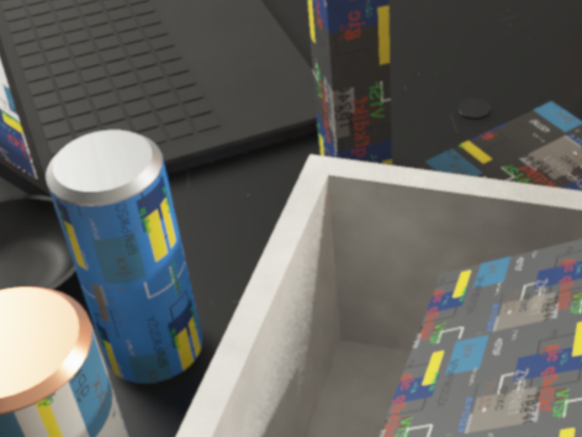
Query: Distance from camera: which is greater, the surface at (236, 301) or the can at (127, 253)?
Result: surface at (236, 301)
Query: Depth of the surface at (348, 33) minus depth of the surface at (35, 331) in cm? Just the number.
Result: 14.4
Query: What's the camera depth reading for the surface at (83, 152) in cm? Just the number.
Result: 46.7
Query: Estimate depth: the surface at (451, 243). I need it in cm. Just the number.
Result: 46.7
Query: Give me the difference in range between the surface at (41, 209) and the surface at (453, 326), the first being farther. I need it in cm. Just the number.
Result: 23.2
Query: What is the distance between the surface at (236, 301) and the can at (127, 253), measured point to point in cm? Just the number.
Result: 12.0
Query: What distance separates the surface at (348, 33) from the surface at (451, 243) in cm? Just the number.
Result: 14.5
